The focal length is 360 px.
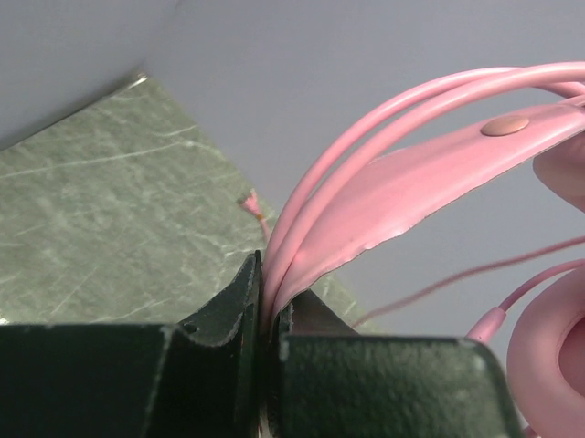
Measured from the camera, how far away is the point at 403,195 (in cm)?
9.1

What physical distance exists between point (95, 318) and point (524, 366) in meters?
0.472

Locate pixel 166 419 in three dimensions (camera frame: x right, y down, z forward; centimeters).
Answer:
(-1.2, 2.0, 3.5)

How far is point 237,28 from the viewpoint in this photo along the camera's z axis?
53.8 cm

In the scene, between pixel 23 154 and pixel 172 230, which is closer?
pixel 23 154

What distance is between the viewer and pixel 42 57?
0.388 m

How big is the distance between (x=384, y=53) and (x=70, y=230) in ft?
1.589

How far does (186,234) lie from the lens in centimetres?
59.3

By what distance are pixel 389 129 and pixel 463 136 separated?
0.067 ft

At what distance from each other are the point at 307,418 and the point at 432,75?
0.518 m

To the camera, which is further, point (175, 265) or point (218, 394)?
point (175, 265)

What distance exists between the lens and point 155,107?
63.7 centimetres

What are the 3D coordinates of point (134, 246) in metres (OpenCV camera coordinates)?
(-0.232, 0.038, 0.528)

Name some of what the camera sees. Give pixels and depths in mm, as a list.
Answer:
- pink headphones (411,173): 94 mm

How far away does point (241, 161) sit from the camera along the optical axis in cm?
70.2

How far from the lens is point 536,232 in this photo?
1.777ft

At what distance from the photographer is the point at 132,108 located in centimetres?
60.4

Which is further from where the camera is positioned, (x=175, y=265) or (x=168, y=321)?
(x=175, y=265)
